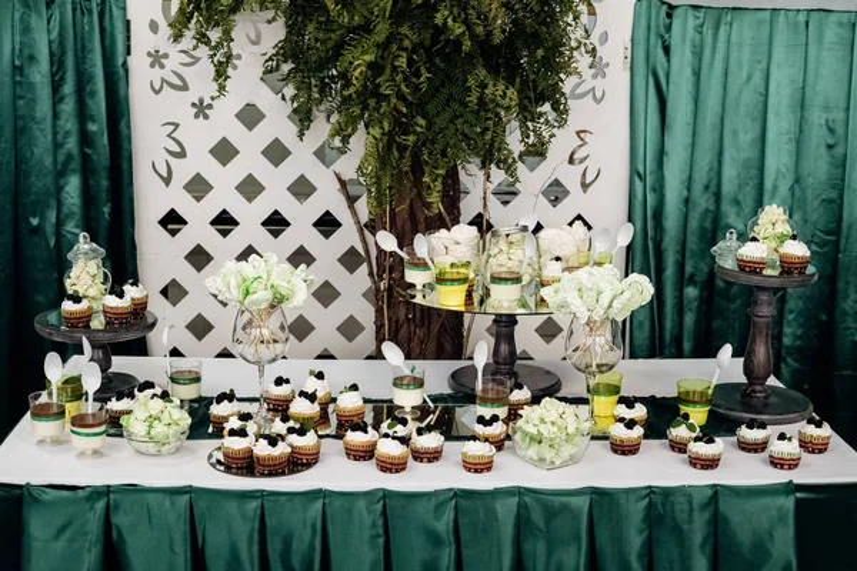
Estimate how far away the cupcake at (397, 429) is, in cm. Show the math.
Opposite edges: (378, 429), (412, 429)
Real size parallel to the image plane ≈ 7.8 cm
Apparent size = 412 - 378 = 34 px
Focal length ≈ 1110 px
Depth = focal length * real size / apparent size = 1110 * 7.8 / 34 = 254.6 cm
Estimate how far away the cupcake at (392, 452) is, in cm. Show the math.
Opposite edges: (392, 435), (392, 473)
Real size parallel to the image plane ≈ 8.6 cm
Apparent size = 473 - 435 = 38 px
Depth = focal length * real size / apparent size = 1110 * 8.6 / 38 = 251.2 cm
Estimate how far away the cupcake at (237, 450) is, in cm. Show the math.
Opposite edges: (238, 427), (238, 469)
Real size parallel to the image plane ≈ 9.5 cm
Apparent size = 469 - 427 = 42 px
Depth = focal length * real size / apparent size = 1110 * 9.5 / 42 = 251.1 cm
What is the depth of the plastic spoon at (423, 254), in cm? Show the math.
Opposite edges: (424, 234), (433, 273)
Real size parallel to the image plane ≈ 10.6 cm
Apparent size = sqrt((433 - 424)^2 + (273 - 234)^2) = 40 px
Depth = focal length * real size / apparent size = 1110 * 10.6 / 40 = 294.1 cm
